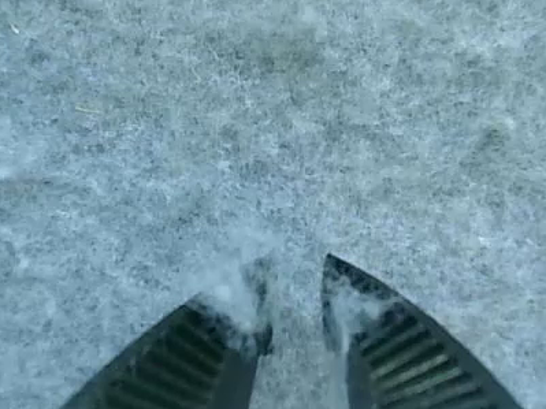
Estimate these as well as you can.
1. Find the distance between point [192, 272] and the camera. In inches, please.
5.4 inches
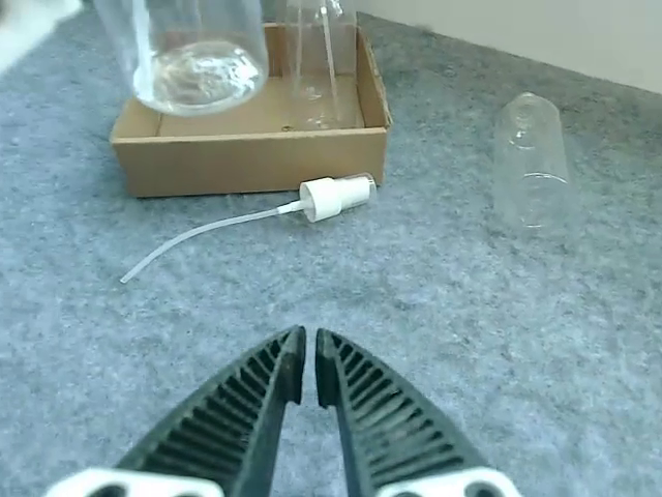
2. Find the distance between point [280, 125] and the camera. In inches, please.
13.2 inches
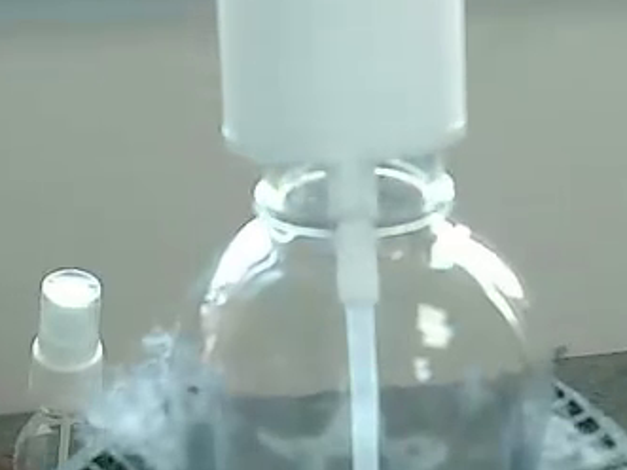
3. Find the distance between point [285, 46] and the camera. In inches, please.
3.6 inches
